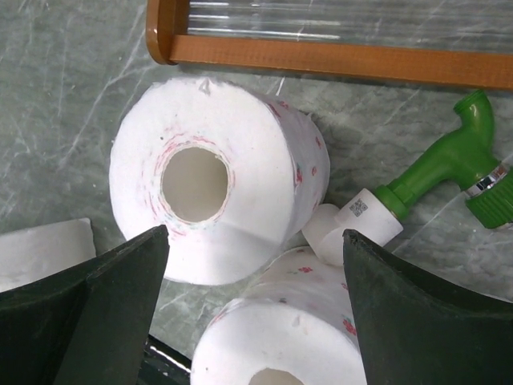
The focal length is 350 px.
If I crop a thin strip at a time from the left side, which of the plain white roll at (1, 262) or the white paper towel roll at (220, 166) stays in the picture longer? The white paper towel roll
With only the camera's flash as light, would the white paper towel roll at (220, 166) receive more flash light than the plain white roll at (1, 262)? Yes
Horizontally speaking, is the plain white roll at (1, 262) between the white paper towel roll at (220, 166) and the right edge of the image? No
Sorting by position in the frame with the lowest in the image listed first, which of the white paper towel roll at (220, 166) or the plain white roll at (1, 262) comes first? The plain white roll
